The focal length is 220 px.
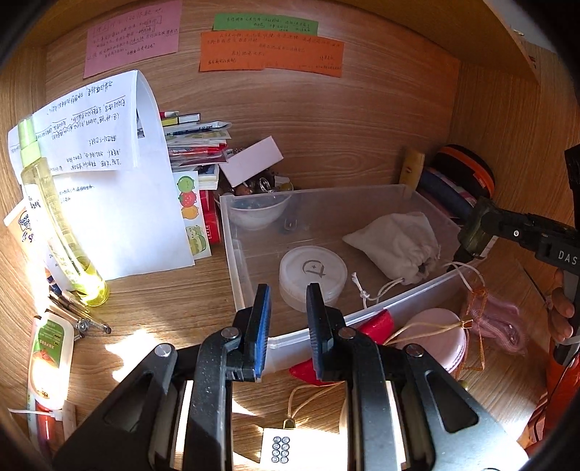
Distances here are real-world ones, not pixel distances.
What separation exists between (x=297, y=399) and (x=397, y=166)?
448mm

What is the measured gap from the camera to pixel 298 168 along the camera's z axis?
35.5cm

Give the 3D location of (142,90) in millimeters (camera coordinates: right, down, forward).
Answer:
(-100, -98, 102)

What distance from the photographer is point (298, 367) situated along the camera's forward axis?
0.422ft

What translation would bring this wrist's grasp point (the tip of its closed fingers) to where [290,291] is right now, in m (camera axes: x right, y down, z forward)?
(0.001, 0.015, 0.061)

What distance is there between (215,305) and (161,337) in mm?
66

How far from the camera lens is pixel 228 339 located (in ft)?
0.23

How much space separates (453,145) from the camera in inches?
13.93

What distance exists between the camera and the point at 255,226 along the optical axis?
0.883 feet

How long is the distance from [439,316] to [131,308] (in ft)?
0.97

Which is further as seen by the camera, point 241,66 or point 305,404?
point 241,66

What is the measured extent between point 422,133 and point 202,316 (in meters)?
0.51

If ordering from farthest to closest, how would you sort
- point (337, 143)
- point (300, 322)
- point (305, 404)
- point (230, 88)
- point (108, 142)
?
1. point (337, 143)
2. point (230, 88)
3. point (300, 322)
4. point (305, 404)
5. point (108, 142)

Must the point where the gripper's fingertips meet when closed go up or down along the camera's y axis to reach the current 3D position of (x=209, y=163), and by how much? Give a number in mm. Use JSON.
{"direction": "up", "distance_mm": 106}

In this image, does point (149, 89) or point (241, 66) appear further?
point (241, 66)

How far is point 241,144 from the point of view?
30.3cm

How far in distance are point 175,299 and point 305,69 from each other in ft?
1.13

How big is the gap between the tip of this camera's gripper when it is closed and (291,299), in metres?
0.07

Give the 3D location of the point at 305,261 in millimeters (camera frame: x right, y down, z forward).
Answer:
(15, 26, 214)

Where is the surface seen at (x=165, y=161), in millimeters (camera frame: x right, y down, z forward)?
(-107, -63, 164)

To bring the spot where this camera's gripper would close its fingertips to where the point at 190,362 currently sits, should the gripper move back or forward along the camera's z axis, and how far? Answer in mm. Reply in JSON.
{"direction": "back", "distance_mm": 66}

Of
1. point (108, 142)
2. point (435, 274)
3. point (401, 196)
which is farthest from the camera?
point (401, 196)

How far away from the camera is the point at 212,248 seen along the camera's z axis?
0.27 m

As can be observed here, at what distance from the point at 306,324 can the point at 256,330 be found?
5.17 inches

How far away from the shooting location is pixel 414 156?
36.1 centimetres

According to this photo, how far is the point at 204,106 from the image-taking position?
0.819ft

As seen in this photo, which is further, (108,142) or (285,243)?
(285,243)
